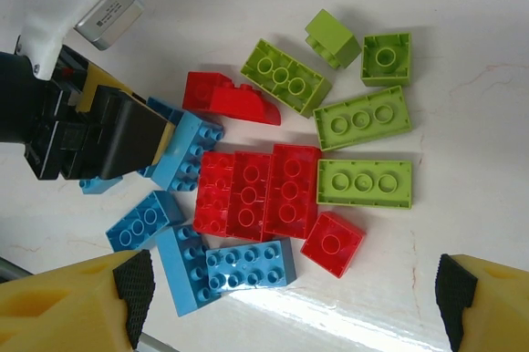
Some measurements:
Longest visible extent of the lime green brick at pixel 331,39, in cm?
It comes to about 4.1 cm.
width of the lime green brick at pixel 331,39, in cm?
2.8 cm
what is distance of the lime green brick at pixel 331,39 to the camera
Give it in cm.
24.5 cm.
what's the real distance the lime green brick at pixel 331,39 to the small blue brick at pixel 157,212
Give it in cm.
About 19.4 cm.
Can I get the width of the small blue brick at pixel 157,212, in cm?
I'd put it at 2.9 cm.
